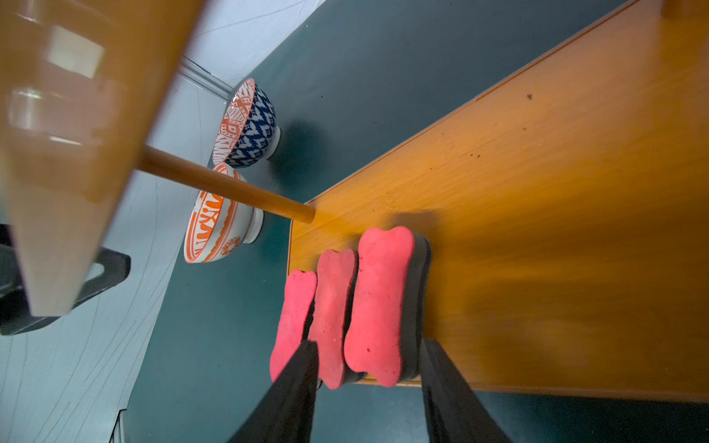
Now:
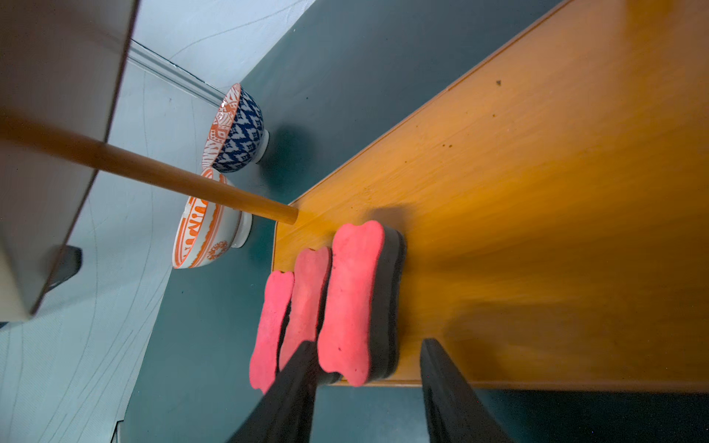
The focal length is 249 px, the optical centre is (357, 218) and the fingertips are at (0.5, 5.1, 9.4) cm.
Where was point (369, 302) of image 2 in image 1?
[400, 306]
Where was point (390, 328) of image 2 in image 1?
[418, 331]
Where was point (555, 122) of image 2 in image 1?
[587, 141]
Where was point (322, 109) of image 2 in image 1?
[337, 110]
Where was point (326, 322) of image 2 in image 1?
[354, 323]
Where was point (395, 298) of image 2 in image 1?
[421, 302]
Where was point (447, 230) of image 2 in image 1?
[474, 238]
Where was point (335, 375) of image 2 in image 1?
[360, 375]
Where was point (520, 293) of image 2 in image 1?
[550, 303]
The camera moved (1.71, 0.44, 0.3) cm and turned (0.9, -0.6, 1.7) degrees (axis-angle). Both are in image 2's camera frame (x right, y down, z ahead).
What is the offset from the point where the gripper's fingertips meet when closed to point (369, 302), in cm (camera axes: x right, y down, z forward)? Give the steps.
In image 1: (400, 306)
Lens distortion: small
Without the rotation = (400, 306) rotated by (-0.9, 0.6, -1.7) degrees = (406, 309)
Disparity in x = 406 - 369 = 37 px
Pixels from centre = 406 - 357 = 49 px
Depth = (focal length * move right - pixels from centre * move ahead) / disparity = (249 * 1.71 - 49 * 0.3) / 37 = (425.79 - 14.7) / 37 = 411.09 / 37 = 11.1 cm
Right of the camera ~ 0.6 cm
Down from the camera ~ 3.5 cm
From the fingertips = (right, down, depth) - fingertips = (0.6, 3.5, 11.1) - (0.5, 5.1, 9.4) = (0.1, -1.6, 1.7) cm
If I closed now, would that point be between the fingertips? no
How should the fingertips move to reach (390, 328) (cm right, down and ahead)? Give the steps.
In image 1: (418, 331)
Lens distortion: small
Without the rotation = (418, 331) rotated by (-0.9, 0.6, -1.7) degrees = (425, 334)
Disparity in x = 425 - 390 = 35 px
Pixels from centre = 425 - 357 = 68 px
Depth = (focal length * move right - pixels from centre * move ahead) / disparity = (249 * 1.71 - 68 * 0.3) / 35 = (425.79 - 20.4) / 35 = 405.39 / 35 = 11.6 cm
Right of the camera ~ 1.6 cm
Down from the camera ~ 4.8 cm
From the fingertips = (right, down, depth) - fingertips = (1.6, 4.8, 11.6) - (0.5, 5.1, 9.4) = (1.1, -0.3, 2.2) cm
If I closed now, would that point be between the fingertips? no
